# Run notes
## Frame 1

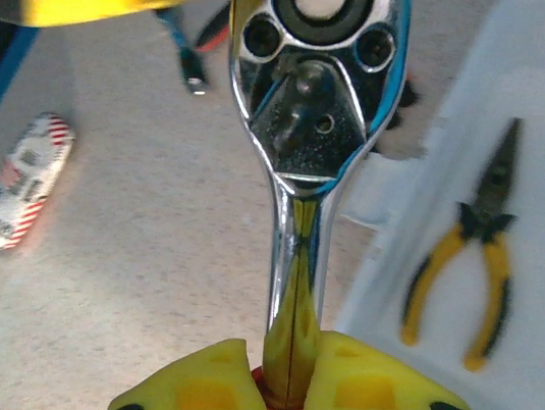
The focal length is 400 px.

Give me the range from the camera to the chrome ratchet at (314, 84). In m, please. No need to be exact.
0.07
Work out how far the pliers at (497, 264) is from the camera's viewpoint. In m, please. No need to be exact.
0.23
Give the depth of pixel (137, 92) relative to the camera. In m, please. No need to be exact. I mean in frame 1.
0.44
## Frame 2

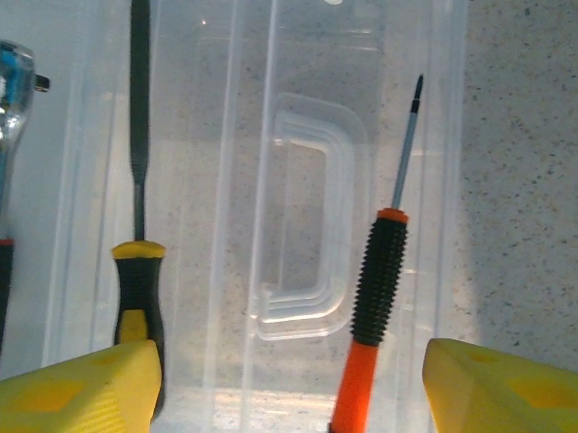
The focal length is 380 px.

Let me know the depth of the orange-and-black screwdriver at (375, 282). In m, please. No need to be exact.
0.13
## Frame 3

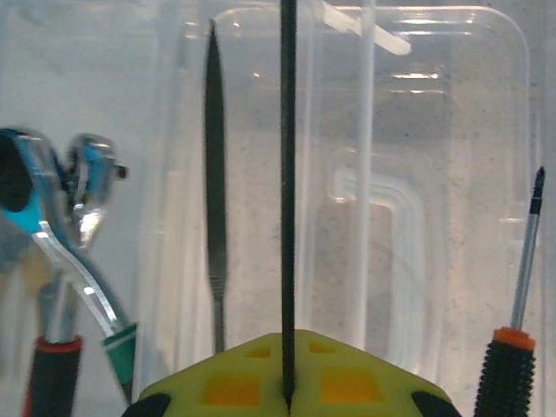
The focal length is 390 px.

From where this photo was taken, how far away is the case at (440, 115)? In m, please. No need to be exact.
0.23
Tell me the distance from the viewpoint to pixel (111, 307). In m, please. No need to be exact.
0.15
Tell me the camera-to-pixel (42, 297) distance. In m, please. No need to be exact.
0.24
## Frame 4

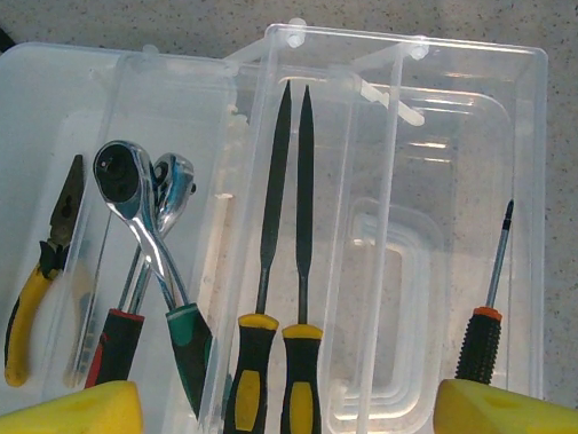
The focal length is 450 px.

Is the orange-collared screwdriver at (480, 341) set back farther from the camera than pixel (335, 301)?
No.
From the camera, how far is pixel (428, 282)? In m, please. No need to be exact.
0.30
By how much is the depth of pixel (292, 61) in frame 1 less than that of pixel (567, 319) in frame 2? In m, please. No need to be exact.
0.18
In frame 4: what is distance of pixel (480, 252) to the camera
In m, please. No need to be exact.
0.31
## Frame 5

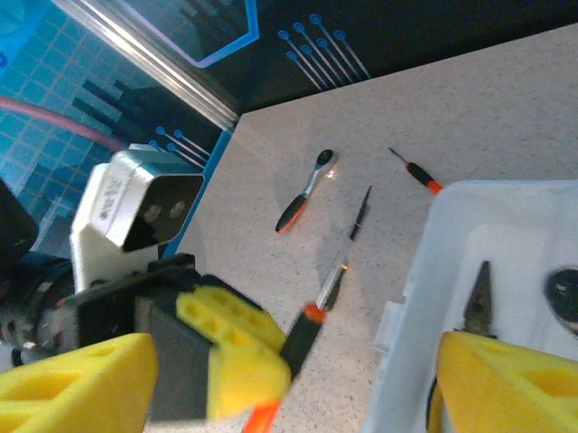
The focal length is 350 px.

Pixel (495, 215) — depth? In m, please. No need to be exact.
0.32
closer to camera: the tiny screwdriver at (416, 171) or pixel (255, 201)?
tiny screwdriver at (416, 171)
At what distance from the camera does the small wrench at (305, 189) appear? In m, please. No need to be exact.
0.54
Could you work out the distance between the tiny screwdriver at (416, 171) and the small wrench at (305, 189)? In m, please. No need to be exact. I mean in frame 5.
0.18
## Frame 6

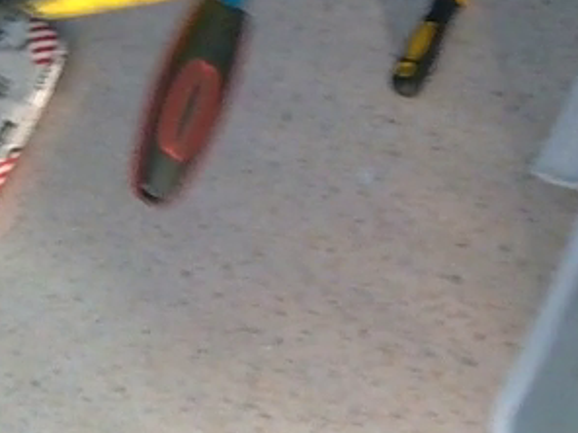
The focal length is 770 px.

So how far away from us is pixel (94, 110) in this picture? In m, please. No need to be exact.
0.51
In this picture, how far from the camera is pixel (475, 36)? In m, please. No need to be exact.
0.38
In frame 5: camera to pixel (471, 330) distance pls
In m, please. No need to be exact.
0.30
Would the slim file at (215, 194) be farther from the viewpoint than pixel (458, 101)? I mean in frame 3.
No.
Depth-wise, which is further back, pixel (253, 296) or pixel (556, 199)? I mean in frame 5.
pixel (253, 296)
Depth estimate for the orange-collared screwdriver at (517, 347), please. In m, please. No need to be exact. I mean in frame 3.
0.11
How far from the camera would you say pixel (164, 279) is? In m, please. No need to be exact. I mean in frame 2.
0.24
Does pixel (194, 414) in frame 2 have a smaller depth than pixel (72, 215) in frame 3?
No.
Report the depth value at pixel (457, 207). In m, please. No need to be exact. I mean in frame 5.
0.31
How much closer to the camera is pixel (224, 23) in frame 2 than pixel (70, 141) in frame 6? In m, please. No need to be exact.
0.26
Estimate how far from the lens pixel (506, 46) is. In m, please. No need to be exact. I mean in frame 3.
0.23
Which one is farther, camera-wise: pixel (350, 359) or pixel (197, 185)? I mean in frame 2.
pixel (197, 185)
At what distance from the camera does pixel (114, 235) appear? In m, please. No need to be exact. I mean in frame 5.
0.15
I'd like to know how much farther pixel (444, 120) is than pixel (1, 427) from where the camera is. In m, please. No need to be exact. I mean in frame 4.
0.27
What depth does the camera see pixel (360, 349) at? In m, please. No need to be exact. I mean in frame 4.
0.29
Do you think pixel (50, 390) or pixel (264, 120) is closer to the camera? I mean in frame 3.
pixel (50, 390)
